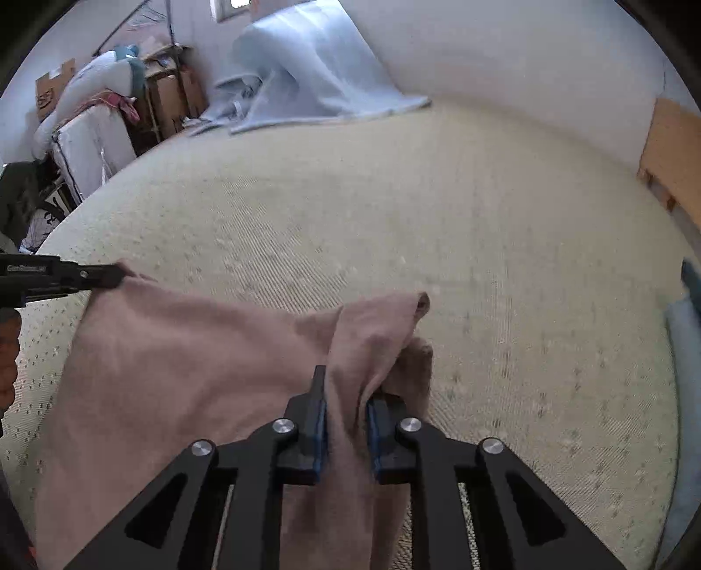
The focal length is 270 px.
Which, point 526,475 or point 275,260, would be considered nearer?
point 526,475

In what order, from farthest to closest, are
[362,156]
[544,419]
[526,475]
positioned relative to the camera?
[362,156]
[544,419]
[526,475]

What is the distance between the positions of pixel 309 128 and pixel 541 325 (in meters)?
0.559

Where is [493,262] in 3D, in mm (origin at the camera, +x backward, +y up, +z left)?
(-203, 34, -128)

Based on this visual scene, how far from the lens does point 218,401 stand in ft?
0.418

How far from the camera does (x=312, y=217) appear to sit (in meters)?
0.256

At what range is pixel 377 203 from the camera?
0.265 metres

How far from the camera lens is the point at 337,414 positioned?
0.308 ft

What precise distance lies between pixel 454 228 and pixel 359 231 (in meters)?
0.092

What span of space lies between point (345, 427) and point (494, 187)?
34.0 centimetres

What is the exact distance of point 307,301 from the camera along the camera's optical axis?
0.617ft

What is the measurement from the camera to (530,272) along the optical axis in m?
0.194

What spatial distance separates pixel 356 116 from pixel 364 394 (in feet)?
2.043

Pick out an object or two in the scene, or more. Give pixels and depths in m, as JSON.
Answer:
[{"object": "woven beige mat", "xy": [438, 219], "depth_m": 0.244}, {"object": "pink garment", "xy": [175, 359], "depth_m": 0.141}]

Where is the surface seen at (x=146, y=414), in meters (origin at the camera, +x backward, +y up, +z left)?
(-0.126, -0.072, 0.126)

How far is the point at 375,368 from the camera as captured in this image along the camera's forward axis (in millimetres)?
107

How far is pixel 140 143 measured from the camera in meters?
0.876
